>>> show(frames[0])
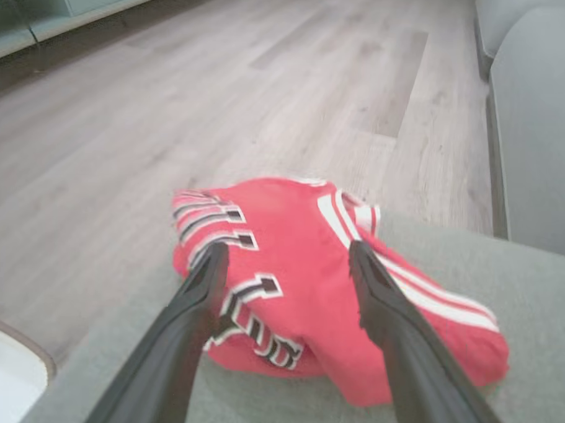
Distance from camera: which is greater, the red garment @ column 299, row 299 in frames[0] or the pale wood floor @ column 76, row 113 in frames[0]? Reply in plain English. As for the red garment @ column 299, row 299 in frames[0] and the pale wood floor @ column 76, row 113 in frames[0], the farther away is the pale wood floor.
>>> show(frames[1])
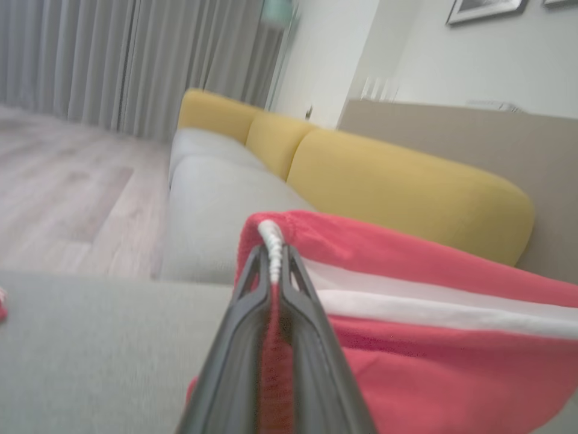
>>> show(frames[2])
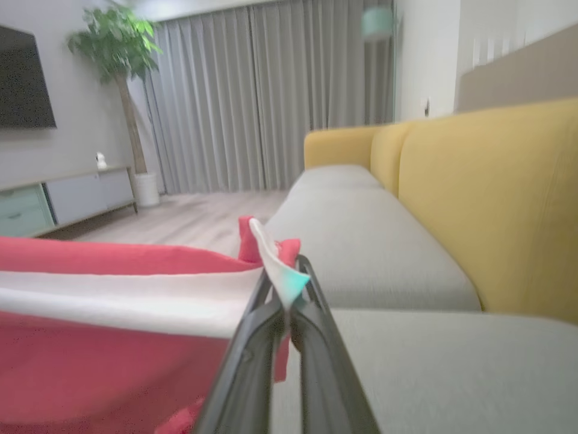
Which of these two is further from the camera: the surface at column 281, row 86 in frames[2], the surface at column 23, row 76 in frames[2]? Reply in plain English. Comparing how far the surface at column 281, row 86 in frames[2] and the surface at column 23, row 76 in frames[2] are from the camera, the farther is the surface at column 281, row 86 in frames[2].
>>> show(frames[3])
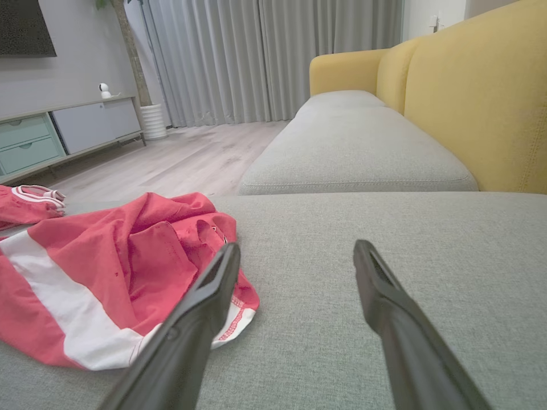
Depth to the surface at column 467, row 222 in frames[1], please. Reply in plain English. The estimated depth of the surface at column 467, row 222 in frames[1] from the camera is 74.1 cm.
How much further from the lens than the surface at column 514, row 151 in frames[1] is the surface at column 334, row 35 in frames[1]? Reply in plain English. The range offset of the surface at column 334, row 35 in frames[1] beyond the surface at column 514, row 151 in frames[1] is 130.8 cm.
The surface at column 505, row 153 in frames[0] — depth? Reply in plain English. The distance between the lens and the surface at column 505, row 153 in frames[0] is 75.5 cm.
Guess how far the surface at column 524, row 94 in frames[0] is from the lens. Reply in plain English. In camera coordinates, the surface at column 524, row 94 in frames[0] has a depth of 76.8 cm.
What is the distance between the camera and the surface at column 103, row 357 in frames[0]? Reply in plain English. Measured from the camera, the surface at column 103, row 357 in frames[0] is 20.6 cm away.
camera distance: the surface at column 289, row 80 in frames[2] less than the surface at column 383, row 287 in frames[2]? no
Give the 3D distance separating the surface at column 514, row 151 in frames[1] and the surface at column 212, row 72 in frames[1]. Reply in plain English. Taking depth into account, the surface at column 514, row 151 in frames[1] and the surface at column 212, row 72 in frames[1] are 329.1 cm apart.
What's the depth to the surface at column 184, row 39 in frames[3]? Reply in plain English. Seen from the camera, the surface at column 184, row 39 in frames[3] lies at a depth of 374.5 cm.
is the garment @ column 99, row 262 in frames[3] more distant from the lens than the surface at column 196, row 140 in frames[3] no
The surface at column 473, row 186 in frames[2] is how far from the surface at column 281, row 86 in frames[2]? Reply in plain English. The direct distance between the surface at column 281, row 86 in frames[2] and the surface at column 473, row 186 in frames[2] works out to 337.6 cm.
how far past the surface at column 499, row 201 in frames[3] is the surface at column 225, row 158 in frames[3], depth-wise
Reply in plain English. The camera's distance to the surface at column 225, row 158 in frames[3] is greater than its distance to the surface at column 499, row 201 in frames[3] by 191.2 cm.
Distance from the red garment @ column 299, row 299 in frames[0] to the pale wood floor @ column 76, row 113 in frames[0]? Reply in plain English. In the real scene, the pale wood floor @ column 76, row 113 in frames[0] and the red garment @ column 299, row 299 in frames[0] are separated by 133.7 cm, point to point.
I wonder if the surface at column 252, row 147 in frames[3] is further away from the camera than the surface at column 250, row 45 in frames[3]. no
